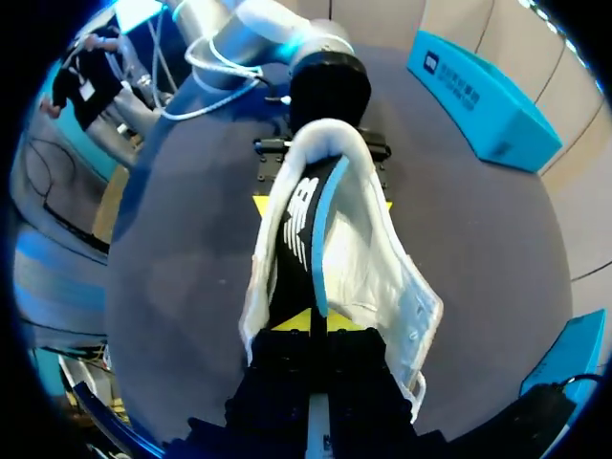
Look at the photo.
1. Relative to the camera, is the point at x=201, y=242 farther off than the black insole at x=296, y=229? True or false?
True
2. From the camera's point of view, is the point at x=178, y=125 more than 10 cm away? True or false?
True
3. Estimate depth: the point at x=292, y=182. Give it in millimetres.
116 mm
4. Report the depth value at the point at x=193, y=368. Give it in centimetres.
14.7 cm
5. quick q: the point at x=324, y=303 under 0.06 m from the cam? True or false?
False
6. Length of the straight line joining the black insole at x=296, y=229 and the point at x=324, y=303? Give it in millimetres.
40 mm
